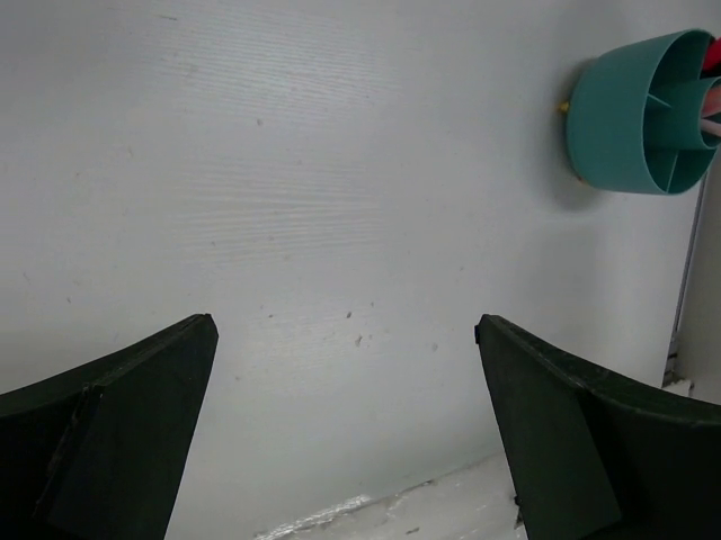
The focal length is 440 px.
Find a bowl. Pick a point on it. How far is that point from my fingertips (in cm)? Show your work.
Where the fingertips would meet: pixel (346, 324), depth ≈ 14.9 cm
Bowl: pixel (631, 118), depth ≈ 38.4 cm
Forward = object depth - fingertip depth = 38.4 - 14.9 = 23.5 cm
Right of the fingertips ≈ 24.2 cm
Down from the fingertips ≈ -15.5 cm
Distance = sqrt(forward^2 + right^2 + down^2) = sqrt(23.5^2 + 24.2^2 + (-15.5)^2) = 37.1 cm
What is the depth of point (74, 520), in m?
0.079
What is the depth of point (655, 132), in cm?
41.1
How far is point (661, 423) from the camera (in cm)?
6.0
